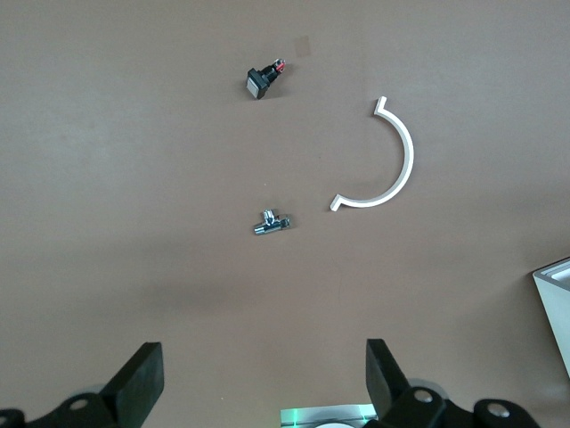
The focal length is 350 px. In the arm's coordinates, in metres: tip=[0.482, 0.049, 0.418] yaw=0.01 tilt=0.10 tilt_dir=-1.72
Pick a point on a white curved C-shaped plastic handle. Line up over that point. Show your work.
White curved C-shaped plastic handle: pixel (339, 201)
Going straight down, the gripper lands at: (285, 207)
Error right in the picture ≈ 0.089 m
Error up in the picture ≈ 0.012 m
Picture right, in the arm's axes = (cos(yaw), sin(yaw)) = (cos(0.01), sin(0.01)) = (1.000, 0.010)
Picture up, in the arm's axes = (-sin(yaw), cos(yaw)) = (-0.010, 1.000)
Move = error right × picture right + error up × picture up = 0.089 × (1.000, 0.010) + 0.012 × (-0.010, 1.000) = (0.089, 0.013) m
New position = tip + move = (0.482, 0.049) + (0.089, 0.013) = (0.571, 0.062) m
Distance to move = √(0.089² + 0.013²) = 0.090 m
Already lined up (within 0.02 m)? 0.090 ≥ 0.02, so no
